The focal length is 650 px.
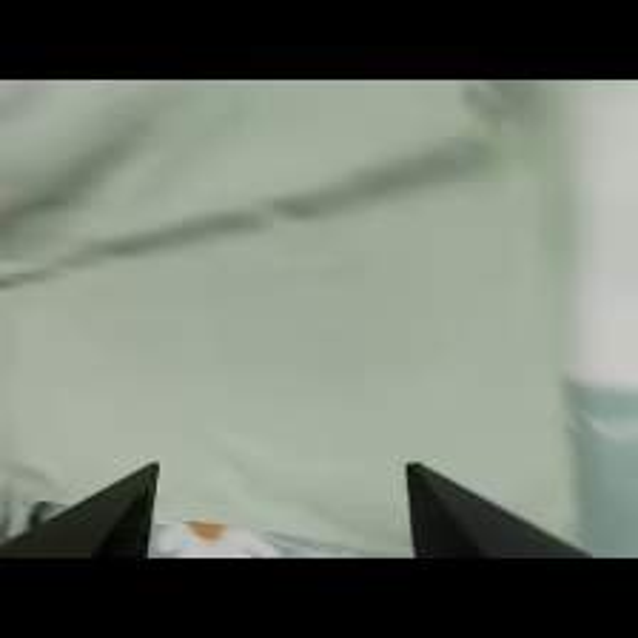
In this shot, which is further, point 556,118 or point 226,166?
point 226,166

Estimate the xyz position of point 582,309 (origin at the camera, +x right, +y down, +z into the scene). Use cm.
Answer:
(12.1, -1.8, 25.9)

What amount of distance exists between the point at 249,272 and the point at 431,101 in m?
0.13

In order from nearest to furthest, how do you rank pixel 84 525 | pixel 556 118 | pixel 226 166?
pixel 84 525, pixel 556 118, pixel 226 166

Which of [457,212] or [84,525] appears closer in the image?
[84,525]

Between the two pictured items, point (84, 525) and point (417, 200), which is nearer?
point (84, 525)

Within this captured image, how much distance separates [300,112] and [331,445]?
0.17 metres

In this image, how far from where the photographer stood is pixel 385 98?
0.27 meters

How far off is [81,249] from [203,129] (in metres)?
0.13

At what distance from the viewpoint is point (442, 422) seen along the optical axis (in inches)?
12.32

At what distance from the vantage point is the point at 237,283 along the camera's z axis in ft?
1.17

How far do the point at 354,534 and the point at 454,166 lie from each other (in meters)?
0.21

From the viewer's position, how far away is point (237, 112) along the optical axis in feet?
1.03

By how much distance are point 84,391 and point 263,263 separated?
0.20 meters

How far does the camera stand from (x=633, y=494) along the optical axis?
0.27 metres

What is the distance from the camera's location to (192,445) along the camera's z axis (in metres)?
0.42

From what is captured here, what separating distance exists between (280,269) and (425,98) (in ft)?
0.36

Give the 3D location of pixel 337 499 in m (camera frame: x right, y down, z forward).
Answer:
(0.034, 0.082, 0.367)

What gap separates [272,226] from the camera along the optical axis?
1.081ft

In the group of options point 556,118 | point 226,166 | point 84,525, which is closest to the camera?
point 84,525

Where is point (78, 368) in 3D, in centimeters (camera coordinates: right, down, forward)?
(-14.2, 1.0, 46.6)

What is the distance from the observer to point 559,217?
0.25 meters

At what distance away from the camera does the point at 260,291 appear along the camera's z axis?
0.35 m
